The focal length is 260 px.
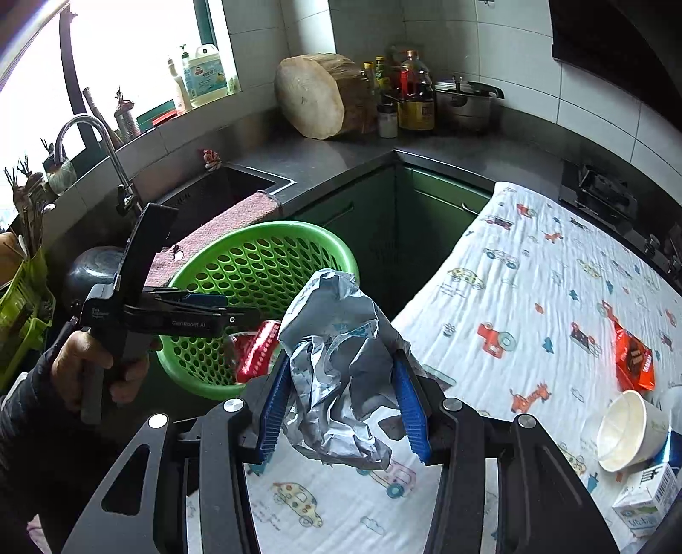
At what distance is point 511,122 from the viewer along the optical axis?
675 mm

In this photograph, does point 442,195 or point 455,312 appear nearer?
point 455,312

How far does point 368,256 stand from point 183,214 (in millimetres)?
598

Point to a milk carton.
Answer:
(648, 502)

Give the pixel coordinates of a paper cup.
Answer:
(626, 430)

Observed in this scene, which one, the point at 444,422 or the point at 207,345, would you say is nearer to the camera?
the point at 444,422

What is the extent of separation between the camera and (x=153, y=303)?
17.2 cm

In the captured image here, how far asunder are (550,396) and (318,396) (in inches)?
9.09

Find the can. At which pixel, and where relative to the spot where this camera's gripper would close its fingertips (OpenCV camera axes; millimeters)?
(255, 349), offset (-118, 46, 217)

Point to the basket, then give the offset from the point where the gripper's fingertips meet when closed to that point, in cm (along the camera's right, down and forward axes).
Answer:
(264,260), offset (-12.5, -8.6, 29.0)

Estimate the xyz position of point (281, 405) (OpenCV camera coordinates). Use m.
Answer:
(-0.022, 0.043, 0.089)

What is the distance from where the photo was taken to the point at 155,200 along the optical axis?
0.657 meters

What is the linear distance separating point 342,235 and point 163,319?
53.2 cm

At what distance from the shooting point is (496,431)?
0.205ft

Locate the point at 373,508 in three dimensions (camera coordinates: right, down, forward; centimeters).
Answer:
(2.5, 16.6, 14.7)

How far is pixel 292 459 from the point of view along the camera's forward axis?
0.181 m

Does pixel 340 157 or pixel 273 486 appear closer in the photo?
pixel 273 486

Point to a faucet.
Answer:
(117, 165)

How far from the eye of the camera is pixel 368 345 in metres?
0.102

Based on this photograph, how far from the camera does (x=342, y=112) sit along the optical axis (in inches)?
22.90

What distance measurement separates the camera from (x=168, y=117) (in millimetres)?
573

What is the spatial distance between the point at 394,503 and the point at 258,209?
497 millimetres

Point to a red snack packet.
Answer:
(633, 357)
